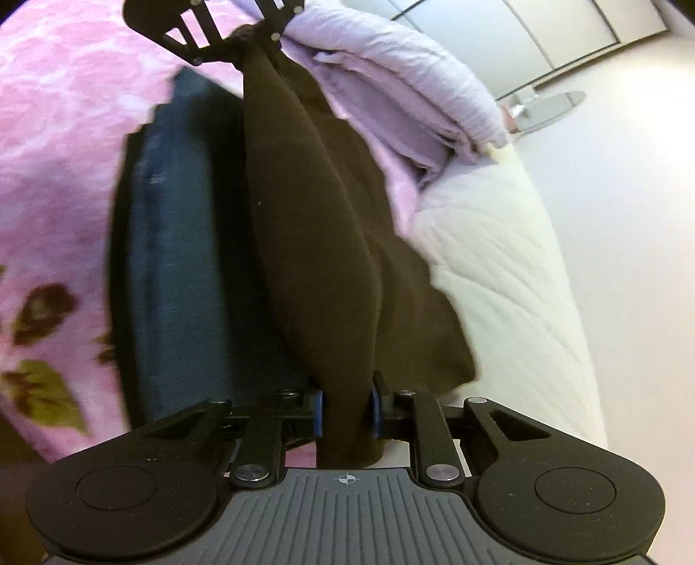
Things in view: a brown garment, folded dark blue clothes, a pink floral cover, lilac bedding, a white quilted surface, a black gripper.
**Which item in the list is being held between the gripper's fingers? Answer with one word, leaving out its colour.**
garment

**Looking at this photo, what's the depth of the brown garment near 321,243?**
roughly 11.7cm

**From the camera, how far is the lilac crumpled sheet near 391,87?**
roughly 60.6cm

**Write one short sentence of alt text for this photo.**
A black gripper pinches a piece of brown fabric beside folded dark clothes on a pink floral bed.

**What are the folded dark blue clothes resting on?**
A pink floral bed cover

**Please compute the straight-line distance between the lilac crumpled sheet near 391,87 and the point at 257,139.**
roughly 64.3cm

